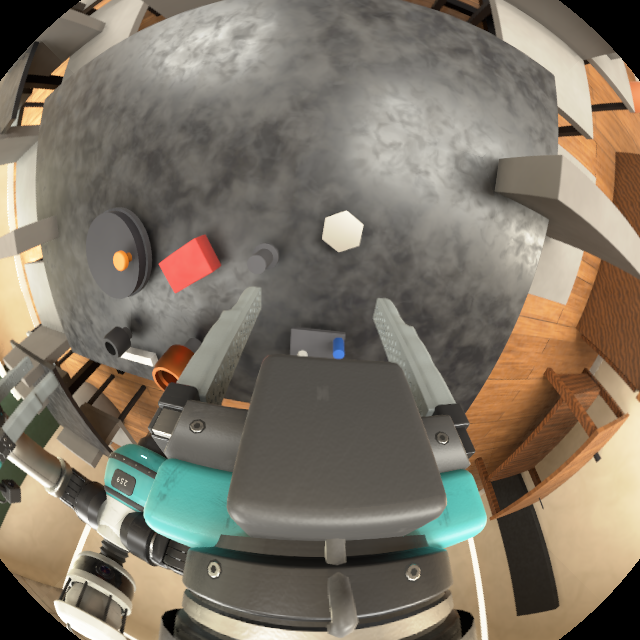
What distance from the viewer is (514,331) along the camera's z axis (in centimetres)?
121.4

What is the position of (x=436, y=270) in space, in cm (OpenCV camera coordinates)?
(18.6, -7.9, 34.8)

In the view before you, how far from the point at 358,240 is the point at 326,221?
0.05m

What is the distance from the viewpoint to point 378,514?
0.076 ft

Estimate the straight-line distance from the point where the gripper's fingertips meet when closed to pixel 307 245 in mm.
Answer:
201

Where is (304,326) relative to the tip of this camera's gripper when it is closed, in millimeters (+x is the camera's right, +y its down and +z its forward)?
(-26, 23, 242)

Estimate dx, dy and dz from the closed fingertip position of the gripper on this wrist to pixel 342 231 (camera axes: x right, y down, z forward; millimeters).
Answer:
(31, -108, 142)

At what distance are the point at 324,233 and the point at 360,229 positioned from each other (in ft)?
0.16

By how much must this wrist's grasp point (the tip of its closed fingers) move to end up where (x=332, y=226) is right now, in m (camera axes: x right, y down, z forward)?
(0.018, -0.114, 0.139)

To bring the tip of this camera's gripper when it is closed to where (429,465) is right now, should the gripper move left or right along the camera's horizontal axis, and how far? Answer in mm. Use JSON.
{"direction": "right", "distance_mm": 18}

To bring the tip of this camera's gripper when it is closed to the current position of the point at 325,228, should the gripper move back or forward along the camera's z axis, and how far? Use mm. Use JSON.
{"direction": "forward", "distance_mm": 141}

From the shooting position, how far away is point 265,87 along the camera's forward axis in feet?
0.73

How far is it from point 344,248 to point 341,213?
0.05 meters

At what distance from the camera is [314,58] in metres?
0.20

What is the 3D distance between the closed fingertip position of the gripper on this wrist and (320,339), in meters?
0.23

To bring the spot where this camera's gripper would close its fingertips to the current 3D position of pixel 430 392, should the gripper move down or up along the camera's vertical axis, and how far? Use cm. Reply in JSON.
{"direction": "down", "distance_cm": 4.1}

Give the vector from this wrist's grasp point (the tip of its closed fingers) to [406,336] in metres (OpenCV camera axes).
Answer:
(0.047, 0.021, -0.046)

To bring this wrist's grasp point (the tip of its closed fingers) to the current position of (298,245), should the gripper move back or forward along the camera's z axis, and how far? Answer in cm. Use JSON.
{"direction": "forward", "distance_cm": 17.6}

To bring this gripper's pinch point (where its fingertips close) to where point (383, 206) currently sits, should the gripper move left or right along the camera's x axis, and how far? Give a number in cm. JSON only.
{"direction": "right", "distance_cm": 9.1}

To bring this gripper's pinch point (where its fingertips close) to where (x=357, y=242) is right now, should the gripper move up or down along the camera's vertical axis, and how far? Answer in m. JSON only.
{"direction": "up", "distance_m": 0.094}
